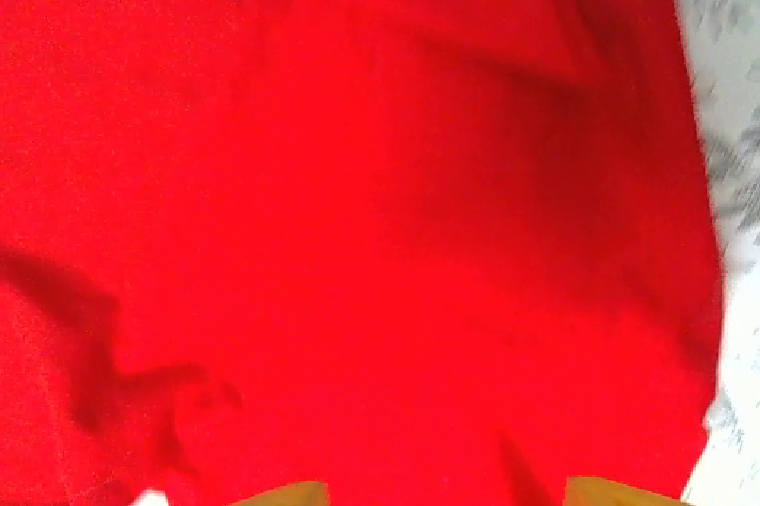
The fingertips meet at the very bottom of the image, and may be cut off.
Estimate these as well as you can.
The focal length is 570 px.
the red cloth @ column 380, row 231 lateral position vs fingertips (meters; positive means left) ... +0.021
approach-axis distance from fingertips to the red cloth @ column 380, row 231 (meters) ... 0.116
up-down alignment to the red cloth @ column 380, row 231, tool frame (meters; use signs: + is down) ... -0.007
